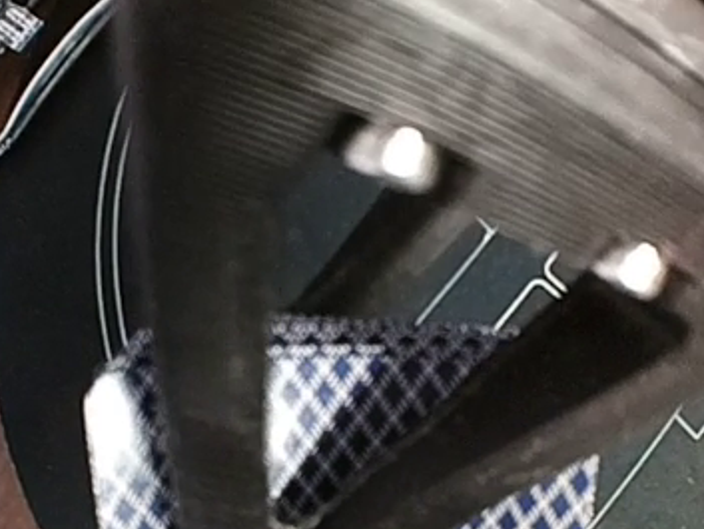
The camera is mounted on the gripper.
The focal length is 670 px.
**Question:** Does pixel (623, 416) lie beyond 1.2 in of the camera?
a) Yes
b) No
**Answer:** a)

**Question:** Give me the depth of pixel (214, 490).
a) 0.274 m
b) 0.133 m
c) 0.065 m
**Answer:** c)

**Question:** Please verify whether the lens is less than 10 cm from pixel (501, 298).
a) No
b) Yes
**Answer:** a)

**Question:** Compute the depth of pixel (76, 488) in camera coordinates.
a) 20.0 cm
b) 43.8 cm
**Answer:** a)

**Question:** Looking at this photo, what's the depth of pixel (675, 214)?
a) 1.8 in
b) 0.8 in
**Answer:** a)

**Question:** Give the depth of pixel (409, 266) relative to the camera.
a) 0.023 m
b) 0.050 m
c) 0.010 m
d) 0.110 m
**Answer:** d)

